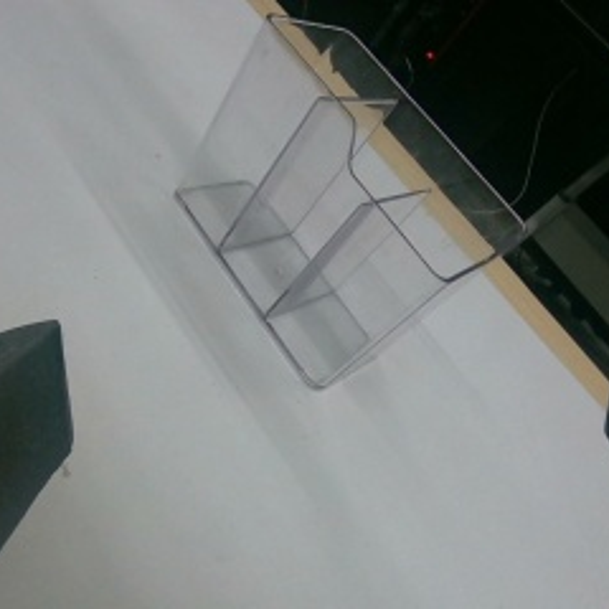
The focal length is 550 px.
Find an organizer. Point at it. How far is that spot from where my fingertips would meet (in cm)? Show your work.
Where the fingertips would meet: at (329, 335), depth ≈ 11.2 cm
Organizer: at (348, 214), depth ≈ 21.3 cm
Forward = object depth - fingertip depth = 21.3 - 11.2 = 10.1 cm
Right of the fingertips ≈ 1.6 cm
Down from the fingertips ≈ -4.1 cm
Total distance = sqrt(forward^2 + right^2 + down^2) = sqrt(10.1^2 + 1.6^2 + (-4.1)^2) = 11.0 cm
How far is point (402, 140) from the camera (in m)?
0.255
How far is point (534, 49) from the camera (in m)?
1.576
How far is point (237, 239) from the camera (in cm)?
26.2
